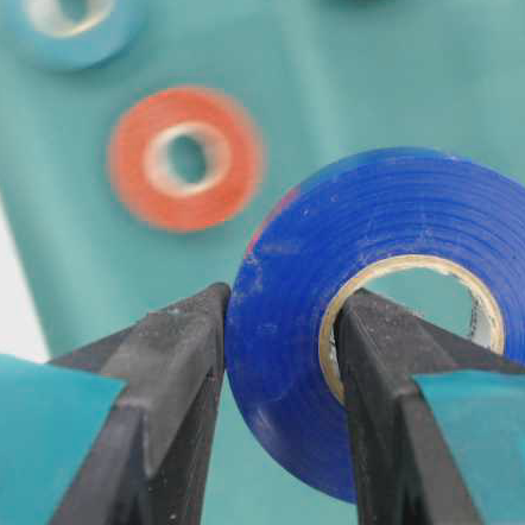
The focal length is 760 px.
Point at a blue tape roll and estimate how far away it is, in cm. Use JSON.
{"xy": [61, 43], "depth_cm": 39.9}
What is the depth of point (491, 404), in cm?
8.5
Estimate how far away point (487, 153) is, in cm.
41.6
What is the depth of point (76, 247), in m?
0.425
